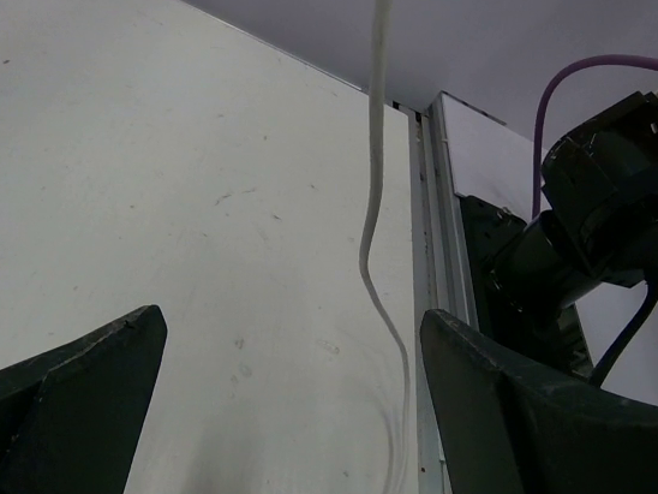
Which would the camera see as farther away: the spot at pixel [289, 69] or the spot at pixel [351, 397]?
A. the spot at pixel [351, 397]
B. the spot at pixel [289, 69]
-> B.
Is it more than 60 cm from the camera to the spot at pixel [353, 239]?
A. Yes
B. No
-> B.
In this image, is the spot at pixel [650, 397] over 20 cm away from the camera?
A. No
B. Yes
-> B.
